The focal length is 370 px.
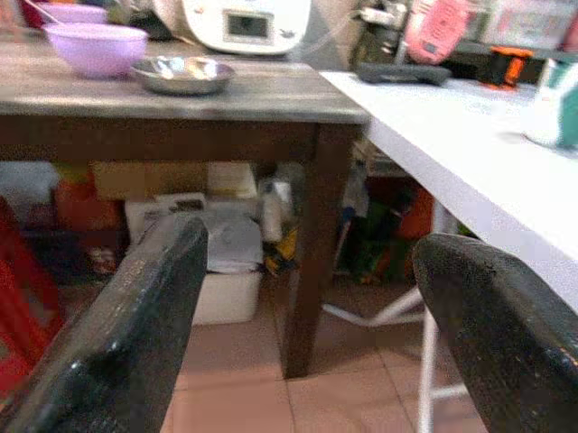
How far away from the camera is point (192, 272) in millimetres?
85

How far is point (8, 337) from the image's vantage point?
2.476 feet

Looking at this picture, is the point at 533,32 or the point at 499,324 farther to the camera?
the point at 533,32

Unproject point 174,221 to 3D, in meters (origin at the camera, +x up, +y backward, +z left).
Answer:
(-0.002, -0.091, 0.029)

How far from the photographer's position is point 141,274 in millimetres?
67

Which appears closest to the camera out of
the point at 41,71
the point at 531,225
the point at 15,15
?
the point at 531,225

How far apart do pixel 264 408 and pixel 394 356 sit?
15.43 inches

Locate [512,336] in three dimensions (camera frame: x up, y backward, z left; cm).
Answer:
(-2.2, -6.6, -4.0)

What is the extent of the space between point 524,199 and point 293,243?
2.684 feet

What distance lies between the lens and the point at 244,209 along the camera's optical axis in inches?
43.47

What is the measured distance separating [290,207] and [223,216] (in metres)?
0.21

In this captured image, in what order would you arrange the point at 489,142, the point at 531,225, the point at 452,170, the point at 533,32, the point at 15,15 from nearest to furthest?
the point at 531,225, the point at 452,170, the point at 489,142, the point at 15,15, the point at 533,32

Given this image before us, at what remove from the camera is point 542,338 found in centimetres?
6.0

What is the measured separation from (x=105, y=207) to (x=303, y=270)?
65.7 cm

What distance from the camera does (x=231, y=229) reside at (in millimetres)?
1027

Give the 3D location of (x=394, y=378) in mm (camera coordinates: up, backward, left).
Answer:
(-441, -979, -272)

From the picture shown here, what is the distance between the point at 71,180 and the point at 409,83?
93.2 centimetres

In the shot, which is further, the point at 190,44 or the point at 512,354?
the point at 190,44

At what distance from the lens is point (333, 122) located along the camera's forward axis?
548 millimetres

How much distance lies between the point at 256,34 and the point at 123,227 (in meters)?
0.69

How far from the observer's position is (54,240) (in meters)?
1.06

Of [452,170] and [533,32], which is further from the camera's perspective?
[533,32]

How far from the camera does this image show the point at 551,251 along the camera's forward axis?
28.6 centimetres
